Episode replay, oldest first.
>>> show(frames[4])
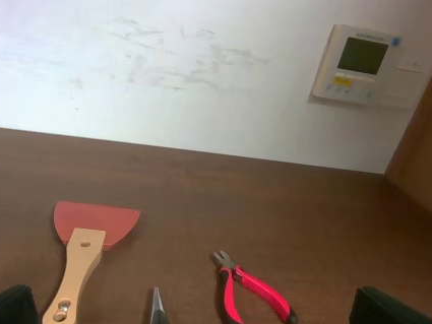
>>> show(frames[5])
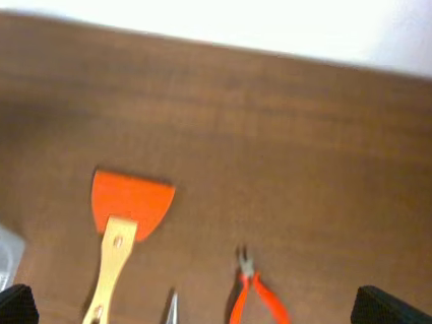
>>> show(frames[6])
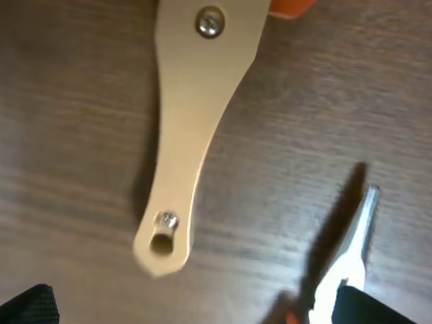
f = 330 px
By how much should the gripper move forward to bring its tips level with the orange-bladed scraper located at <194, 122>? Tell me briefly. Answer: 4.7 cm in the pointing direction.
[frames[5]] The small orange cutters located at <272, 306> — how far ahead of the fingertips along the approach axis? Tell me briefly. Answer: Something like 20.7 cm.
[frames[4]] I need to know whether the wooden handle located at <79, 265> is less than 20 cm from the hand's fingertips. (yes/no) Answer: no
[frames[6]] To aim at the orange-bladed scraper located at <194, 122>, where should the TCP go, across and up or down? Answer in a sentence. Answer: I'd say 0.0 cm right and 4.1 cm up.
